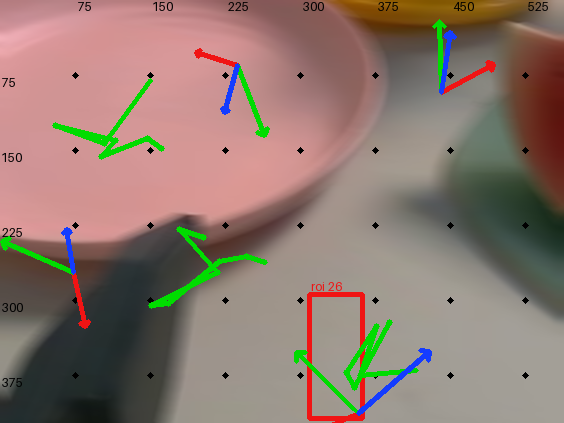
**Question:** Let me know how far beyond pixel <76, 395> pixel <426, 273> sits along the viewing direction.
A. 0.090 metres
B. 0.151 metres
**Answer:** B. 0.151 metres

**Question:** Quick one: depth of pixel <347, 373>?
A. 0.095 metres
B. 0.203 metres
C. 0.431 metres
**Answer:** B. 0.203 metres

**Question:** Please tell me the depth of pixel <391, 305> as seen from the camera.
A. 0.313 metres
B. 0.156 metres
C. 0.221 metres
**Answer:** C. 0.221 metres

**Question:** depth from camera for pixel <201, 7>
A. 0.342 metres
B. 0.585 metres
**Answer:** A. 0.342 metres

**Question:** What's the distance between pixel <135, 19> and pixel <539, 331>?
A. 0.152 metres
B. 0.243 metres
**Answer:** B. 0.243 metres

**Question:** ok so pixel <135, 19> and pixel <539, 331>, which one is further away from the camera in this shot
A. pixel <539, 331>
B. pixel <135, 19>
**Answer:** B. pixel <135, 19>

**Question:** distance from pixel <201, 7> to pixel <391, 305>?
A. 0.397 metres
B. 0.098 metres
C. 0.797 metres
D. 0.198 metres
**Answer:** D. 0.198 metres

